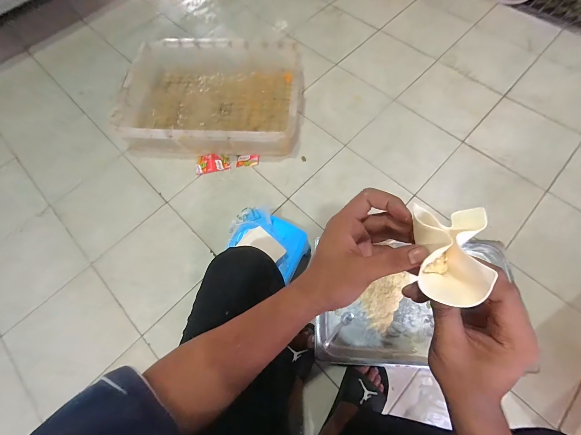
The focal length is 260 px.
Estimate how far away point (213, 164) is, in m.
0.94
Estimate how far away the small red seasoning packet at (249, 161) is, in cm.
94.6
